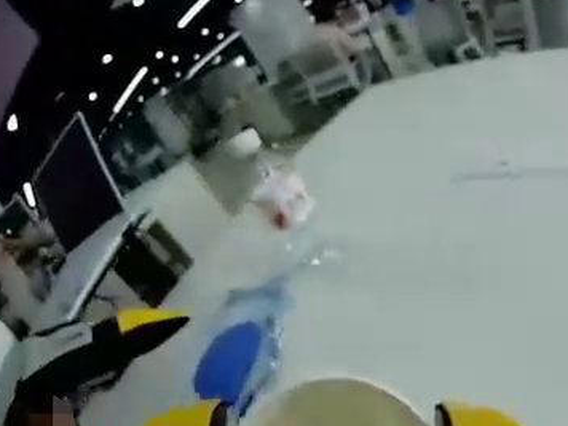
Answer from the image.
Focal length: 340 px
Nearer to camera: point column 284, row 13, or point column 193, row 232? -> Point column 193, row 232
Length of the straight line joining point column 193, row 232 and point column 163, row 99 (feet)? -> 12.9 feet
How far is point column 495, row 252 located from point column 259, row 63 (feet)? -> 16.9 feet
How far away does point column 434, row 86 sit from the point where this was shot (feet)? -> 2.4 feet
